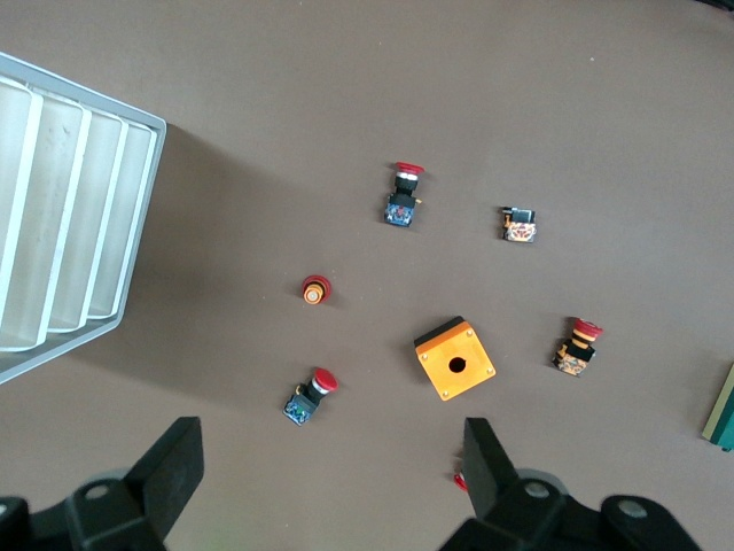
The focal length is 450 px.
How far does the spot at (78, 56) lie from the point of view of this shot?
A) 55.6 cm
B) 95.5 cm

A

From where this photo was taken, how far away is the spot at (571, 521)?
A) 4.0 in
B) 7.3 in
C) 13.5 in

A

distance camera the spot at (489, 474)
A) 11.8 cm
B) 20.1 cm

A

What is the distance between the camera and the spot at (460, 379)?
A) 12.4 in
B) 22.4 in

B

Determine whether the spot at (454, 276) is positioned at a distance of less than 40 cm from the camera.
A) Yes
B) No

B

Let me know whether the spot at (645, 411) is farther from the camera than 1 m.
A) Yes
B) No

B

